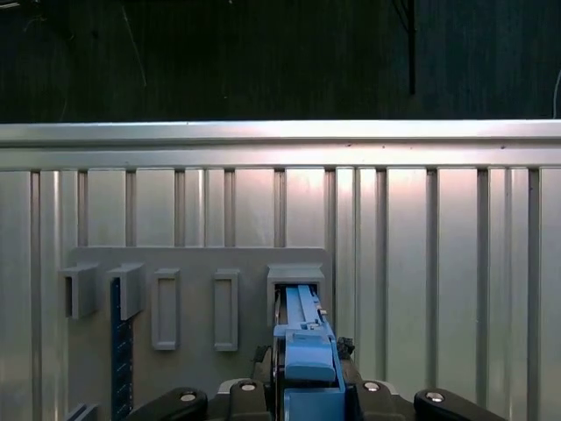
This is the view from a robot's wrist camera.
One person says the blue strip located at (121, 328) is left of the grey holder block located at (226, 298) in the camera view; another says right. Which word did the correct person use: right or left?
Left.
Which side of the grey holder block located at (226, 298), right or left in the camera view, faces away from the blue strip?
Right.
